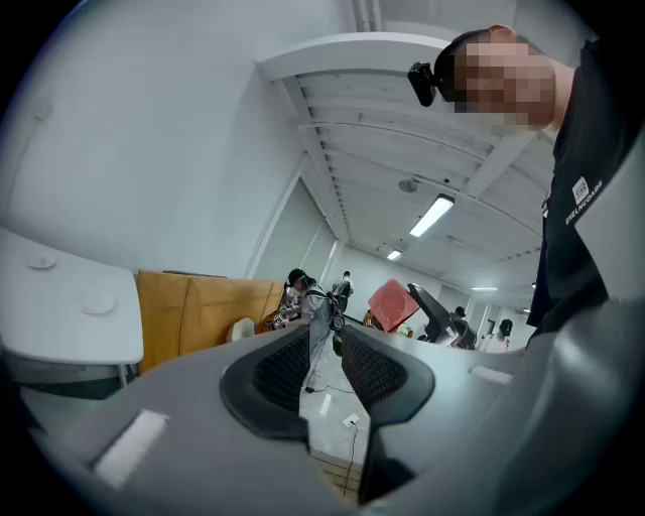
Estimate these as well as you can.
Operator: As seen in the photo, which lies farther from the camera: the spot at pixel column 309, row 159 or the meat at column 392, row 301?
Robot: The spot at pixel column 309, row 159
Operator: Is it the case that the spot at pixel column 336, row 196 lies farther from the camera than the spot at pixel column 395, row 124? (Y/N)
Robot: Y
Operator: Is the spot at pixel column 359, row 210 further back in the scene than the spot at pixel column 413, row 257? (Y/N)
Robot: N
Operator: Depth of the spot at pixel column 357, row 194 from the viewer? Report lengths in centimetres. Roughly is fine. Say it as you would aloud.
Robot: Two hundred seventy-one centimetres
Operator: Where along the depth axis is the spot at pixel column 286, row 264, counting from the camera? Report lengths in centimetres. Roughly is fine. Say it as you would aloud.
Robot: Two hundred seventy-four centimetres
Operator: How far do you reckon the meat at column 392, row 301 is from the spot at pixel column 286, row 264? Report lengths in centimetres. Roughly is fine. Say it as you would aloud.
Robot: Two hundred sixty-six centimetres
